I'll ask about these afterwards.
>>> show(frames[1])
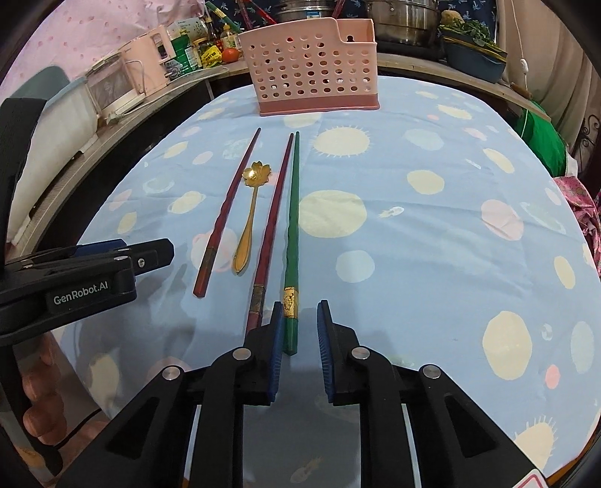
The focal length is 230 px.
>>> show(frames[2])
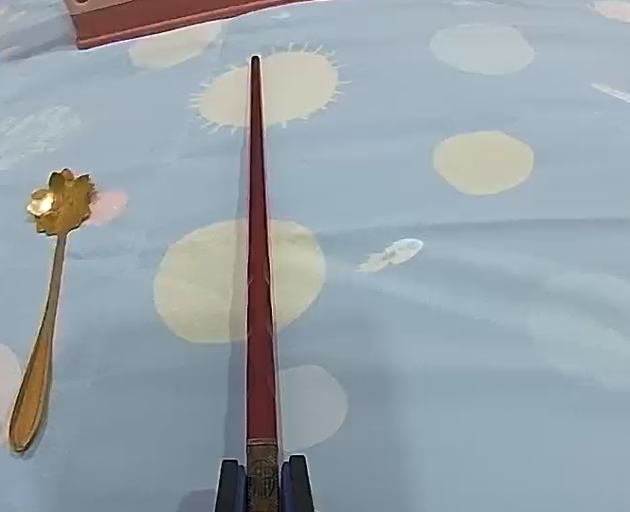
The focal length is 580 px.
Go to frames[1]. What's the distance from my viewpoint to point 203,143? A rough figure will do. 294 mm
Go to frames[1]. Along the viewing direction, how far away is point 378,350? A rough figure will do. 114 mm
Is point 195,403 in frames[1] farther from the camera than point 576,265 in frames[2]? no
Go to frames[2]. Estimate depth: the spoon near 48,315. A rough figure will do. 179 mm
